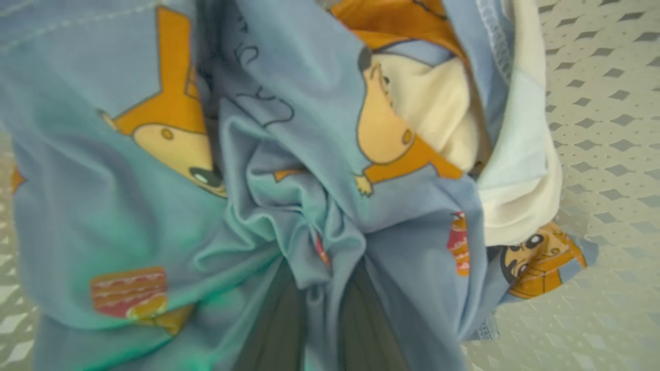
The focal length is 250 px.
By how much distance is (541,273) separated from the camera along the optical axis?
0.113 metres

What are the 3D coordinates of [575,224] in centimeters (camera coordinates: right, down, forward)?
(12.4, 2.1, 12.2)

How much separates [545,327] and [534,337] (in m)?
0.011

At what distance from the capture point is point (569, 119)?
0.367 feet

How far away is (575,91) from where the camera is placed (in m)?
0.103

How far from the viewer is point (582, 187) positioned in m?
0.117

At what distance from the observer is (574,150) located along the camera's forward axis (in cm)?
11.6

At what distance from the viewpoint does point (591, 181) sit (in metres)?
0.114

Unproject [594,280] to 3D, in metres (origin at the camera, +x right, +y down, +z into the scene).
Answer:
(0.189, 0.069, 0.171)

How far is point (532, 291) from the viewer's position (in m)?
0.118

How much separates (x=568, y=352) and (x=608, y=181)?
164 mm

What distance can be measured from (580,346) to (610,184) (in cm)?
16.1

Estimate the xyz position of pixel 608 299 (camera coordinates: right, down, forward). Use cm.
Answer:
(20.6, 8.6, 17.5)

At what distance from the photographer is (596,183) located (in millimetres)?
112

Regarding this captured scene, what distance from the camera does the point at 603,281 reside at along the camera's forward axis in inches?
6.72
